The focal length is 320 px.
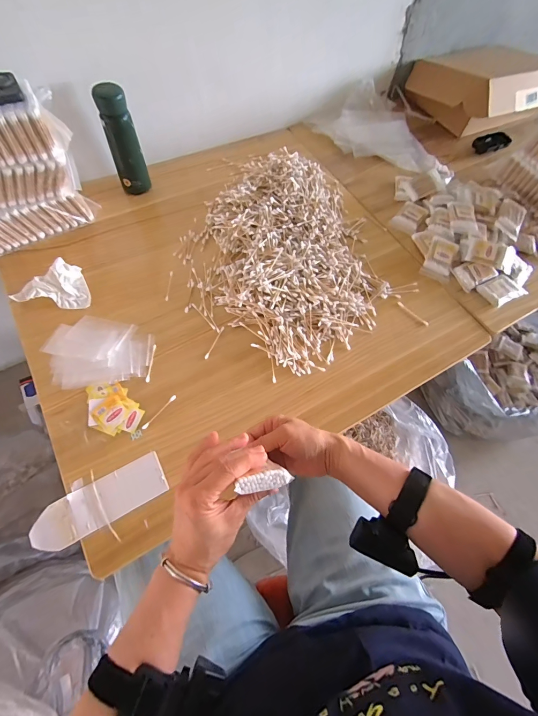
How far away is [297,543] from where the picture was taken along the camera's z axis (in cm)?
54.0

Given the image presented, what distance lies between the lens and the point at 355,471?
1.275 feet

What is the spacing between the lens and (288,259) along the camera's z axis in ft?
2.19

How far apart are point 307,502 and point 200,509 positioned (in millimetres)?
312

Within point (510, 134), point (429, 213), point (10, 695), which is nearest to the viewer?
point (10, 695)

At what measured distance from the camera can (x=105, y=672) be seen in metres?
0.27

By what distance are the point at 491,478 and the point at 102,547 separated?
1.19 m

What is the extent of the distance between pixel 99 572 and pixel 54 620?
461 millimetres

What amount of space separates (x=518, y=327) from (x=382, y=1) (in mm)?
1110

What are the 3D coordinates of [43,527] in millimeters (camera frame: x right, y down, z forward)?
(-334, 252, 477)

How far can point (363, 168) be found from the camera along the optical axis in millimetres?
937

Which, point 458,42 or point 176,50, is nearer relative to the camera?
point 176,50

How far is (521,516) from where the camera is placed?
1.04 meters

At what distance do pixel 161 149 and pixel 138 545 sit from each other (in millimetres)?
1086

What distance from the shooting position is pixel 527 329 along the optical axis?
1.20 metres

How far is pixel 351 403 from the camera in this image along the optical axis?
591 millimetres

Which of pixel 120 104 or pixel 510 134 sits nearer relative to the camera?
pixel 120 104

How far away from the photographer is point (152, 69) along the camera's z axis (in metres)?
0.89

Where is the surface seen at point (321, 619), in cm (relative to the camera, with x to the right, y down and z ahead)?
(6.4, 32.1, 39.4)

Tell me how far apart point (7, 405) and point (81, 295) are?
3.830 ft

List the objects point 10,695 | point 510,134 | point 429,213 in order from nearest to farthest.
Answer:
1. point 10,695
2. point 429,213
3. point 510,134

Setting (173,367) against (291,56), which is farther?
(291,56)

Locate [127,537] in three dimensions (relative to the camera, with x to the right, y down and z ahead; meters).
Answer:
(-0.209, 0.264, 0.474)
